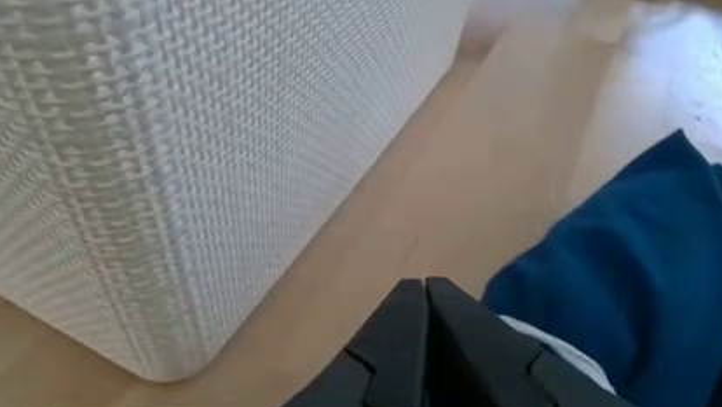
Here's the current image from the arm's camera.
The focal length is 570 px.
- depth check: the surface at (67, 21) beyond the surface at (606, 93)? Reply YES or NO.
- NO
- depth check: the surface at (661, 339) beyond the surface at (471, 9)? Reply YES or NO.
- NO
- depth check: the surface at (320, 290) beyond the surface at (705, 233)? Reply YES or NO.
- YES
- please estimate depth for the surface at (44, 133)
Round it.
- I'd estimate 0.14m.
